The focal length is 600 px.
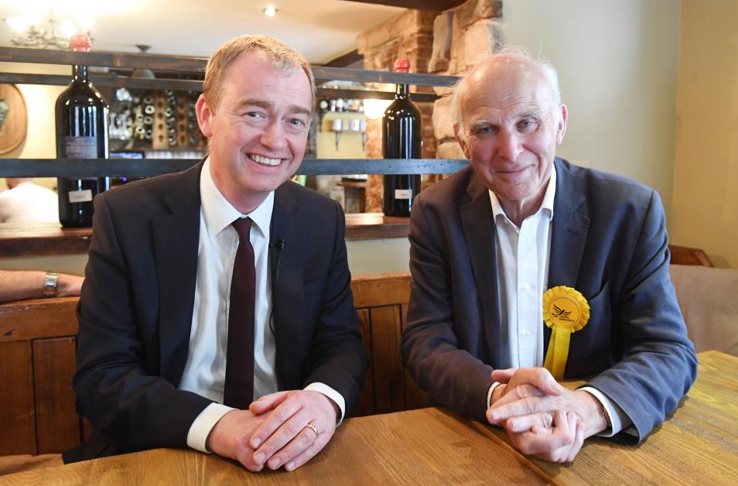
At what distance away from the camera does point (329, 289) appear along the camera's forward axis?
1468 mm

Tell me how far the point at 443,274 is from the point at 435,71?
226 cm

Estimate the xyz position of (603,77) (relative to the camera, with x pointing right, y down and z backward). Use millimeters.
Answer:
(1216, -859, -3098)

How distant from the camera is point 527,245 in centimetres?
145

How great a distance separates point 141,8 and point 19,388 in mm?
4570

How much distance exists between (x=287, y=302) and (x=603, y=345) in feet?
2.45

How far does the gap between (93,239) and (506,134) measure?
3.11 ft

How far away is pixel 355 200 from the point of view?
6.82m

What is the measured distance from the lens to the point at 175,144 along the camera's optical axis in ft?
27.6

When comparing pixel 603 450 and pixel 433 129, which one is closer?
pixel 603 450

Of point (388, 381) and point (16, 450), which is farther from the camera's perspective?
point (388, 381)

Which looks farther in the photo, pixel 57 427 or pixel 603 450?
pixel 57 427

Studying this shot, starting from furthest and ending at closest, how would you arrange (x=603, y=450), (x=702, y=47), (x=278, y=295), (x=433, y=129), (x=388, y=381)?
1. (x=433, y=129)
2. (x=702, y=47)
3. (x=388, y=381)
4. (x=278, y=295)
5. (x=603, y=450)

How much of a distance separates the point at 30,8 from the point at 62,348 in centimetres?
492

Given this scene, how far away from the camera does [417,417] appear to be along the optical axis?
1116 mm

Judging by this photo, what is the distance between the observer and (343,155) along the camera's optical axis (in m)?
9.52

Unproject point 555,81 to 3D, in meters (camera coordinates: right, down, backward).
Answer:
(0.45, -0.39, -1.43)

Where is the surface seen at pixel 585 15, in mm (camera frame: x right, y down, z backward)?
(1102, -1157, -3047)

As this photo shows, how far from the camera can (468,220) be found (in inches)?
58.6

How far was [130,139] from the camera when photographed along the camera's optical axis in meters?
8.27

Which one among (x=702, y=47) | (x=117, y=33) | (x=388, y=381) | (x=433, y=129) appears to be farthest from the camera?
(x=117, y=33)

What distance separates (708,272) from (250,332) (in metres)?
1.87

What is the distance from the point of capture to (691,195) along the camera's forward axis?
3.16m
